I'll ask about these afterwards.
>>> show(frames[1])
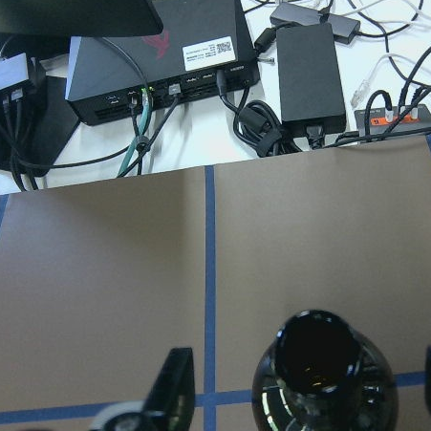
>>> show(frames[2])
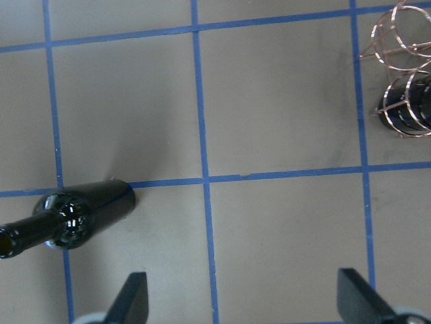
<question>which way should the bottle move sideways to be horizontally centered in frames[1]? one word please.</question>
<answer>left</answer>
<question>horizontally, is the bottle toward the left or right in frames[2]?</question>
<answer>left</answer>
